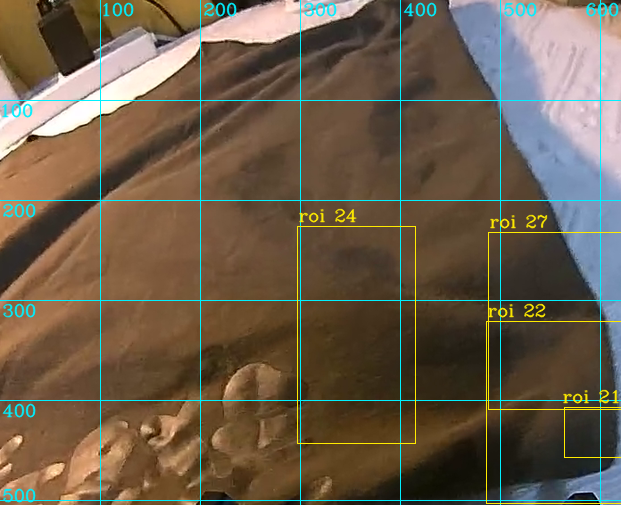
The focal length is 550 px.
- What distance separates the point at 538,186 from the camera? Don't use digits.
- Seventeen centimetres.
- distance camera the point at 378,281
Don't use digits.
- Seventeen centimetres.
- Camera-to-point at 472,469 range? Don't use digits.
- Twelve centimetres.
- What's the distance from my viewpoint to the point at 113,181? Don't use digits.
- Twenty-nine centimetres.
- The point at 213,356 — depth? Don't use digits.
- Seventeen centimetres.
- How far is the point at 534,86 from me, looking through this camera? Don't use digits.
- Twenty-five centimetres.
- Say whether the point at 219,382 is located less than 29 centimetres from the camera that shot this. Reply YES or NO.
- YES.
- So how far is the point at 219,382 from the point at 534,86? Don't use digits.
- Twenty centimetres.
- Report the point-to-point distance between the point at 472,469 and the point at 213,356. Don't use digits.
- Nine centimetres.
